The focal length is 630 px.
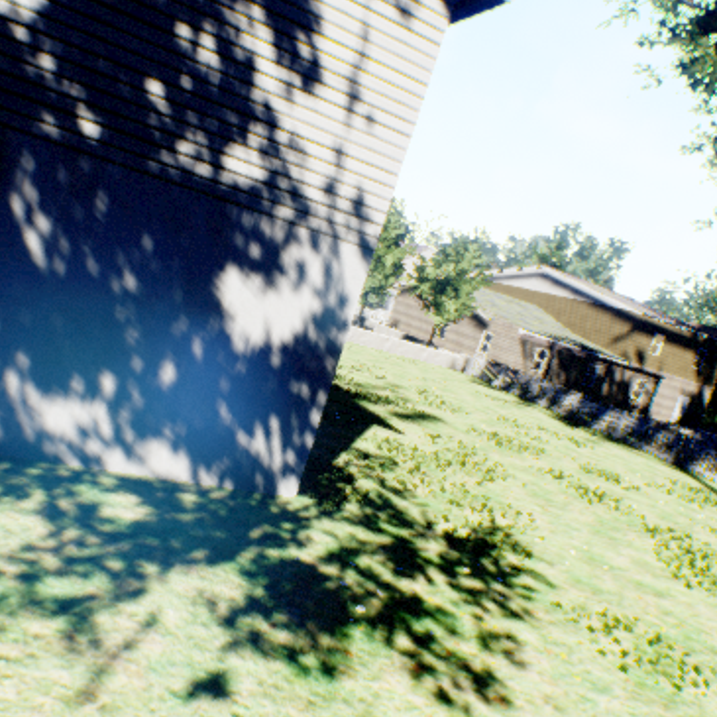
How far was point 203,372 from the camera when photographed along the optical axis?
762 centimetres

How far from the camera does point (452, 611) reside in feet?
23.2

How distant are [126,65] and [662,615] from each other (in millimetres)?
9726

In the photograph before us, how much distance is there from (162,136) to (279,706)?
18.5 ft

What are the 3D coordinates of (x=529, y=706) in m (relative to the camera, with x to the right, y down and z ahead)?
(1.43, 3.01, 5.83)

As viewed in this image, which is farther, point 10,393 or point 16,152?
point 10,393

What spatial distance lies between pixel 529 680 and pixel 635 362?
46.1 meters

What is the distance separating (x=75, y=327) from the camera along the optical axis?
6.78 meters

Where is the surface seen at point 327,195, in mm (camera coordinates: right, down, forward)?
(-433, -2046, 7794)

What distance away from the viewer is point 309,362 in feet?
27.1

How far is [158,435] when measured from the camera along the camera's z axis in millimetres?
7549

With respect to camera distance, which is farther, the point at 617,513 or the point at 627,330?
the point at 627,330

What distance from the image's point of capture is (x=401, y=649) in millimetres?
5946

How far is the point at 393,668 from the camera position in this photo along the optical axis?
18.3ft

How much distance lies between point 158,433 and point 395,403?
12080 millimetres

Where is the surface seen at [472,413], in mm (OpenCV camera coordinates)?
(3724, 1838, 22304)

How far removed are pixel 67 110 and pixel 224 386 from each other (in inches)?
143

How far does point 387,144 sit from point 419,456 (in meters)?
7.26

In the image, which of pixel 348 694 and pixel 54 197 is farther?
pixel 54 197

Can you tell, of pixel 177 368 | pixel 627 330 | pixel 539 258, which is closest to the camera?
pixel 177 368

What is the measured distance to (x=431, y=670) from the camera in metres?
5.78

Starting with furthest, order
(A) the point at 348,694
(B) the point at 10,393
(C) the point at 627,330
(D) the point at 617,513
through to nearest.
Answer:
1. (C) the point at 627,330
2. (D) the point at 617,513
3. (B) the point at 10,393
4. (A) the point at 348,694

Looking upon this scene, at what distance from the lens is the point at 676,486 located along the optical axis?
21203 millimetres
